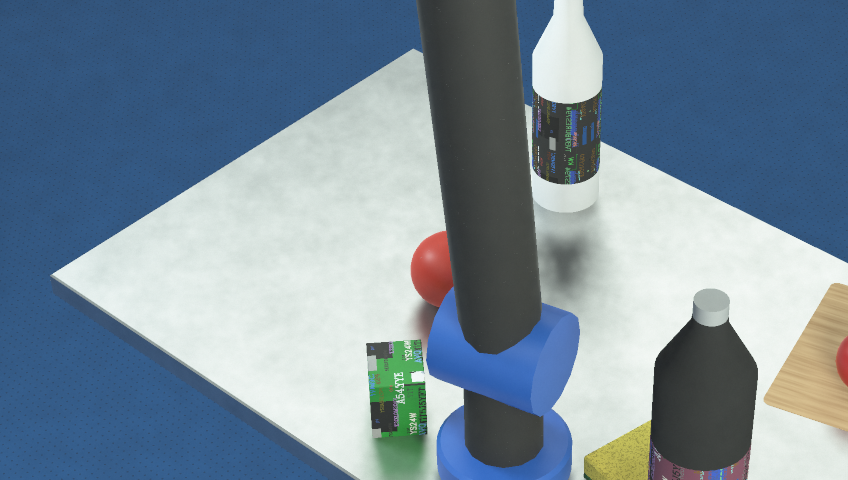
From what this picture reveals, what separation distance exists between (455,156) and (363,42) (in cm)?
255.2

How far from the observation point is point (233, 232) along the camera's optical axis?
2241 mm

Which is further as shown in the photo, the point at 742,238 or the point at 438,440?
the point at 742,238

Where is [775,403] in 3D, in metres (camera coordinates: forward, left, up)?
(2.002, -0.351, -0.163)

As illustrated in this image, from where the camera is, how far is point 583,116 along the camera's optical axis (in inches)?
85.44

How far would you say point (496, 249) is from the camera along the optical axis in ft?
5.585

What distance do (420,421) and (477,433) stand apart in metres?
0.103

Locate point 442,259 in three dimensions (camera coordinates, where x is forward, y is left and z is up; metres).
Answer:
(2.080, -0.019, -0.020)

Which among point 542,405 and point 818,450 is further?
point 818,450

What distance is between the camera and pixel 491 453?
1.888 m

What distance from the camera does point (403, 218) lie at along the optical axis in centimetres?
225.1

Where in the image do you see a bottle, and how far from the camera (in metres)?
(703, 398), 1.670 metres

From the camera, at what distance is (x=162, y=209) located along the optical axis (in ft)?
7.470

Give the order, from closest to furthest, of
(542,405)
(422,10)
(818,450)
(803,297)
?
(422,10), (542,405), (818,450), (803,297)

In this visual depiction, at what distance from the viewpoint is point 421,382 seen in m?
1.942

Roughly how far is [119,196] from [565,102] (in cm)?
177.6

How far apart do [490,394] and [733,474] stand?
235mm

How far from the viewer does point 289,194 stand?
7.517 feet
